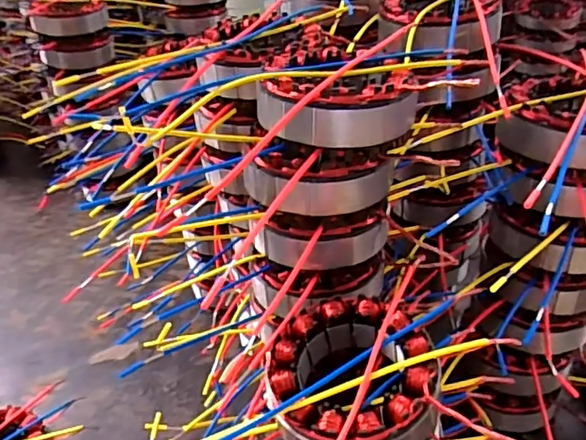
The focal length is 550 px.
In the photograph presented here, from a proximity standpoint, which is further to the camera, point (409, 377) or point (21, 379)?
point (21, 379)

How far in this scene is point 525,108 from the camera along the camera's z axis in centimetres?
32.5

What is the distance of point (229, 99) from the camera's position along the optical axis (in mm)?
357

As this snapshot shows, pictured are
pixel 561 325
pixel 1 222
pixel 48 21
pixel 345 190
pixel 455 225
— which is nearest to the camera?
pixel 345 190

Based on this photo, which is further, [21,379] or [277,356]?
[21,379]

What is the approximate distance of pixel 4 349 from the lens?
550 mm

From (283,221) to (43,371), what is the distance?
0.352 metres

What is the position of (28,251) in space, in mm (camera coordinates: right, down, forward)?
(-342, 41, 707)

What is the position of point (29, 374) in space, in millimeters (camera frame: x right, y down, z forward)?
(-254, 149, 525)

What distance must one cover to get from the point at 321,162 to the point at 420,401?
0.128 meters

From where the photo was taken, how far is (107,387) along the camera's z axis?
0.501 meters

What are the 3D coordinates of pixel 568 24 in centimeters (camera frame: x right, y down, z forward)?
(38.7, -27.5, 76.6)

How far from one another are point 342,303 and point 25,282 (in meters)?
0.483

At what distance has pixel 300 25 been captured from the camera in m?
0.372

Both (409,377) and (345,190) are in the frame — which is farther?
(345,190)

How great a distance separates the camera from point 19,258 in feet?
2.271

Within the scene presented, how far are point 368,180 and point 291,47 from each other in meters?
0.097

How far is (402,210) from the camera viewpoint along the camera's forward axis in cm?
48.8

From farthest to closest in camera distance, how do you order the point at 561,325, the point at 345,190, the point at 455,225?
the point at 455,225
the point at 561,325
the point at 345,190

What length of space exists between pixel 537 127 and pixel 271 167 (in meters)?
0.158

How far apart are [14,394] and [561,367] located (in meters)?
0.471

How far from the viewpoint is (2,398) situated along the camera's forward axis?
1.634 feet

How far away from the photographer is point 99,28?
0.659 meters
